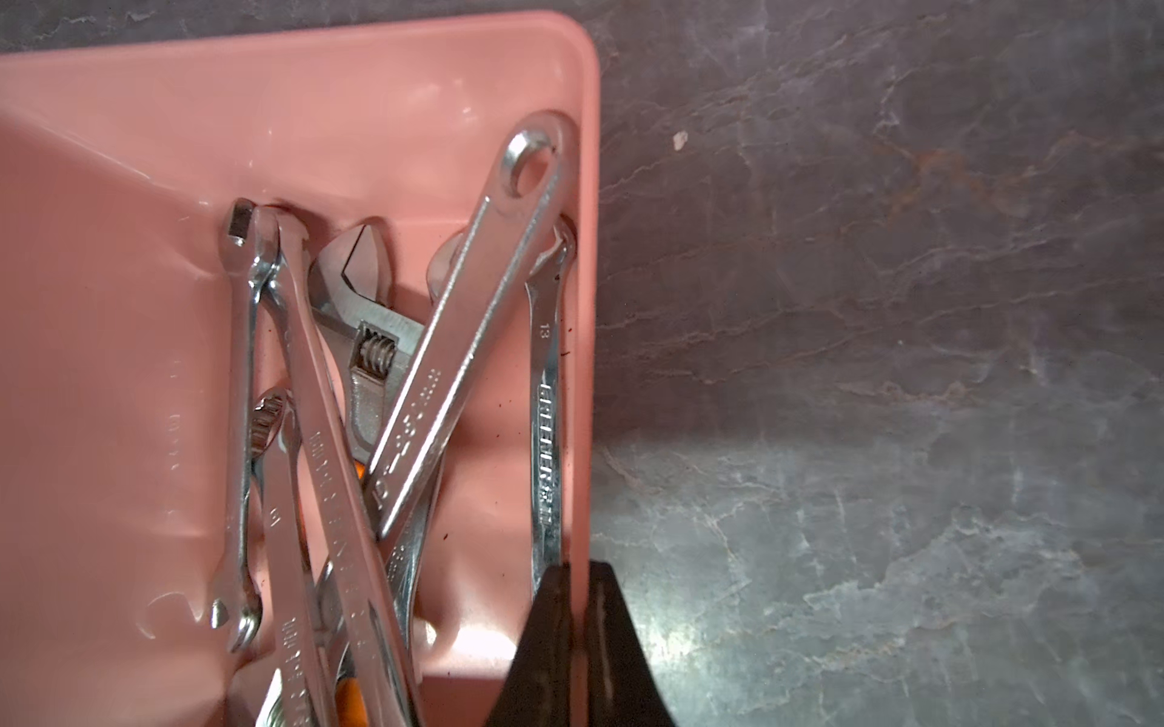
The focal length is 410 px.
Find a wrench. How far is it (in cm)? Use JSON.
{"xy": [248, 255], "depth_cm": 14.9}
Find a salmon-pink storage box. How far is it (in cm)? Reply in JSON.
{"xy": [349, 125], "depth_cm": 11.8}
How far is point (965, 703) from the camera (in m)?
0.15
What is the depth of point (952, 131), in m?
0.16
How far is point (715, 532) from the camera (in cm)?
15.9
